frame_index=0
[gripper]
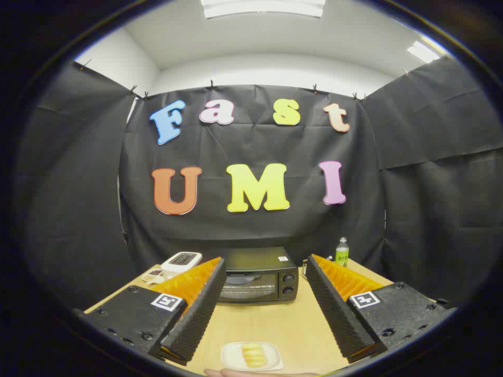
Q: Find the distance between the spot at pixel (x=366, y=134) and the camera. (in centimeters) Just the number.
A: 105.6
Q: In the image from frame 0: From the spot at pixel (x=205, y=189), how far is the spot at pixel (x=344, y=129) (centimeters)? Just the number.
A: 109.8
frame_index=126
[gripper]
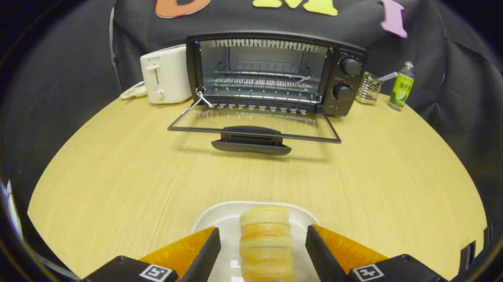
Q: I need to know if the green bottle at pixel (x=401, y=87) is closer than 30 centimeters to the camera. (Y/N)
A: N.
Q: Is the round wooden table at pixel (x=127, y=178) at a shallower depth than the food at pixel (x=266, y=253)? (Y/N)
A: N.
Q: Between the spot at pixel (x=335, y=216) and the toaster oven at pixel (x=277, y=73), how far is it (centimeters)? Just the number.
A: 44.3
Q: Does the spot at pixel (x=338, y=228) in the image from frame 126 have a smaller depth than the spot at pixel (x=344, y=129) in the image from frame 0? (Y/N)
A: Y.
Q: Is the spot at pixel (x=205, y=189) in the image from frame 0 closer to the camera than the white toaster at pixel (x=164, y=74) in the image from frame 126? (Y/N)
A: N.
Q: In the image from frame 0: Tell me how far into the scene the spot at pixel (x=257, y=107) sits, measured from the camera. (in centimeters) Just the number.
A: 111.8
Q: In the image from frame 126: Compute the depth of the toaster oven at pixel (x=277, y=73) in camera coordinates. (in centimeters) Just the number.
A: 48.1
